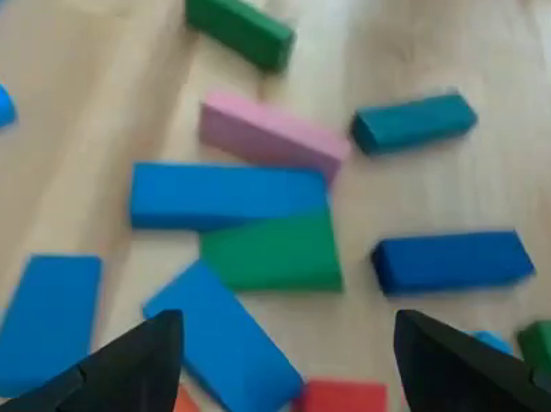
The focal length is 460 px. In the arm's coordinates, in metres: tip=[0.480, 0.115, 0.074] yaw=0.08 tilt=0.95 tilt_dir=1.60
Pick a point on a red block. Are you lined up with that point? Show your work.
Red block: pixel (342, 407)
Going straight down, the gripper lands at: (260, 403)
Gap right in the picture ≈ 0.027 m
Gap up in the picture ≈ -0.005 m
Picture right, in the arm's axes = (cos(yaw), sin(yaw)) = (cos(0.08), sin(0.08)) = (0.997, 0.080)
Picture up, in the arm's axes = (-sin(yaw), cos(yaw)) = (-0.080, 0.997)
Move = gap right × picture right + gap up × picture up = 0.027 × (0.997, 0.080) + (-0.005) × (-0.080, 0.997) = (0.027, -0.003) m
New position = tip + move = (0.480, 0.115) + (0.027, -0.003) = (0.507, 0.112) m
Distance to move = √(0.027² + (-0.003)²) = 0.027 m
Lined up (within 0.02 m)? 0.027 ≥ 0.02, so no
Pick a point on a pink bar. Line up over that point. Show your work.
Pink bar: pixel (251, 129)
Going straight down, the gripper lands at: (260, 403)
Gap right in the picture ≈ -0.005 m
Gap up in the picture ≈ 0.121 m
Picture right, in the arm's axes = (cos(yaw), sin(yaw)) = (cos(0.08), sin(0.08)) = (0.997, 0.080)
Picture up, in the arm's axes = (-sin(yaw), cos(yaw)) = (-0.080, 0.997)
Move = gap right × picture right + gap up × picture up = -0.005 × (0.997, 0.080) + 0.121 × (-0.080, 0.997) = (-0.015, 0.120) m
New position = tip + move = (0.480, 0.115) + (-0.015, 0.120) = (0.465, 0.235) m
Distance to move = √((-0.015)² + 0.120²) = 0.121 m
Lined up before the move (within 0.02 m)? 0.121 ≥ 0.02, so no
